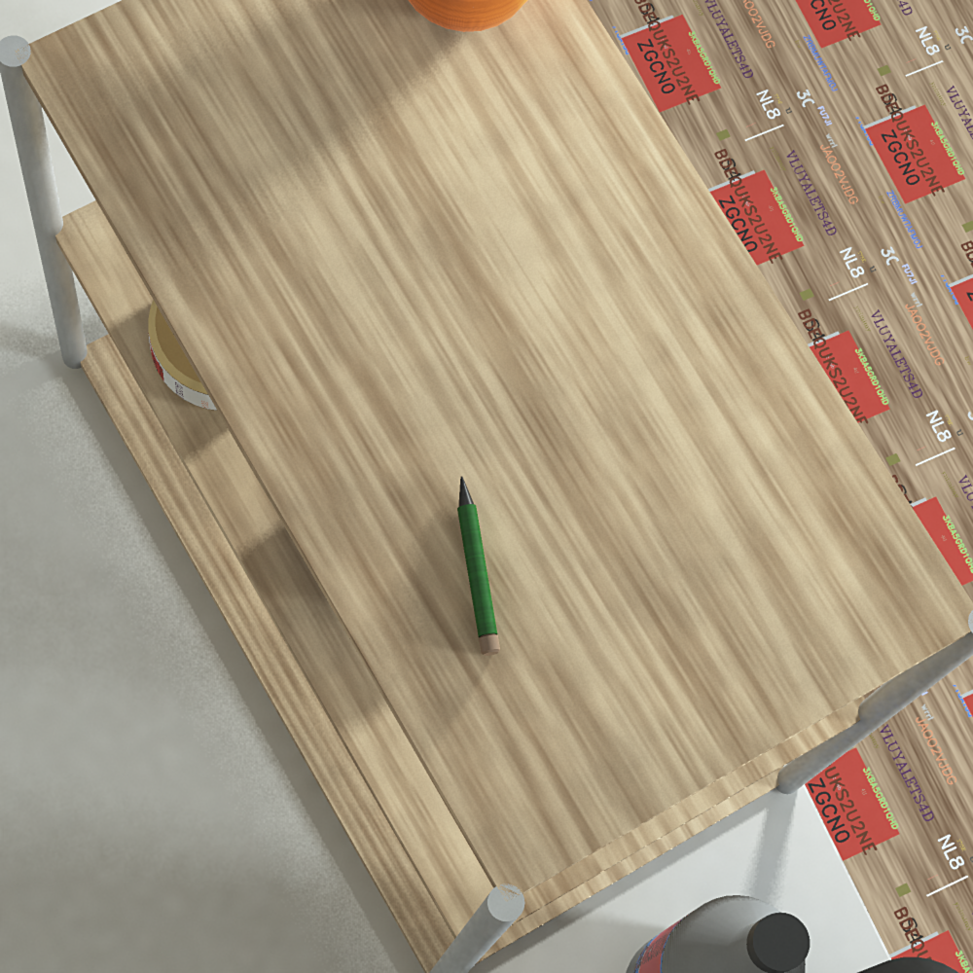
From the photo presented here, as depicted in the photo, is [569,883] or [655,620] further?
[569,883]

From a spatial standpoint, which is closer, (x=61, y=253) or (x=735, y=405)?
(x=735, y=405)

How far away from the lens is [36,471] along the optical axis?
1.604 meters

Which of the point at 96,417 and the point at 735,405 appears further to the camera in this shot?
the point at 96,417

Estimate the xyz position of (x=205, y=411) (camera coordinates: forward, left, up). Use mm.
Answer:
(1385, 159, 43)

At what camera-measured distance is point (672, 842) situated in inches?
61.50

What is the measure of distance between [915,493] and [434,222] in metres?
1.413

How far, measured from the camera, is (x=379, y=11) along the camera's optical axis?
122.4cm

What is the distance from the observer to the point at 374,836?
5.070 ft

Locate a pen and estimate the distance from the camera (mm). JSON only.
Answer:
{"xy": [477, 573], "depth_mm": 1136}

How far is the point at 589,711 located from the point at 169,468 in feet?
1.795

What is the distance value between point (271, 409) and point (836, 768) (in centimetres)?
138.5

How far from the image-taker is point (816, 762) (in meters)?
1.485

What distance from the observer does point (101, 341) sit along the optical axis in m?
1.622

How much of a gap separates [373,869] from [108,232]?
435 mm

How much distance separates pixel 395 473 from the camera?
3.793ft

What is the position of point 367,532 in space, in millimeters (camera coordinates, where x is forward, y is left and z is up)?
(1146, 56, -22)

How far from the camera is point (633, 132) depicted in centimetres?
121.8
